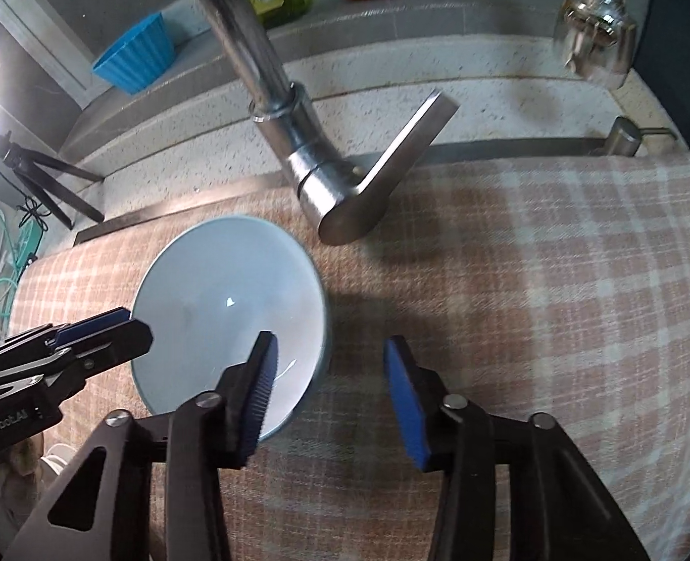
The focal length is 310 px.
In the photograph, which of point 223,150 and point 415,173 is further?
point 223,150

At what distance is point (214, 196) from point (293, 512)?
272mm

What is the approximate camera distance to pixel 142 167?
0.343m

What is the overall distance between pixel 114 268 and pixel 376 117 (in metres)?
0.294

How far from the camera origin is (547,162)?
175 millimetres

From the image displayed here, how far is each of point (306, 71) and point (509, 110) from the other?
201 millimetres

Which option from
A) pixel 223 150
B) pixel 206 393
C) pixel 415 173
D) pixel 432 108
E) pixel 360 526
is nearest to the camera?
pixel 206 393

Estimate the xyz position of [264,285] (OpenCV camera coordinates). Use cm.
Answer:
(-3.9, 0.3, 15.0)

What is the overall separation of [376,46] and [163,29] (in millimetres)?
252

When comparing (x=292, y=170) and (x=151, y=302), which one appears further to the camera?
(x=292, y=170)

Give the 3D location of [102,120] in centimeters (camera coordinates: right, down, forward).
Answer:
(-32.7, -21.4, 28.4)

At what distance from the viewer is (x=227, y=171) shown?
28.8 centimetres

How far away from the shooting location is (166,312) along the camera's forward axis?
0.480 ft

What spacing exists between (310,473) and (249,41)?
22.6 cm

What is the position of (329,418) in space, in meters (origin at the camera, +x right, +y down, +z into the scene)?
(-0.008, 0.076, 0.161)

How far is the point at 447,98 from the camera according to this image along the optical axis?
0.113m

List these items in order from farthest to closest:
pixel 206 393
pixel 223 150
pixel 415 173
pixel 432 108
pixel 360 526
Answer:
1. pixel 223 150
2. pixel 415 173
3. pixel 360 526
4. pixel 432 108
5. pixel 206 393

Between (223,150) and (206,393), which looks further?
(223,150)

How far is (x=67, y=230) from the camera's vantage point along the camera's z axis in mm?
359

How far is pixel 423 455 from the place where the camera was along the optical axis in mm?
67

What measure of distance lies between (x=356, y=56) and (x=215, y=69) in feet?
0.484

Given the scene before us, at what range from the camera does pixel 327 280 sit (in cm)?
18.7

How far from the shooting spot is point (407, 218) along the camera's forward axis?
0.187m
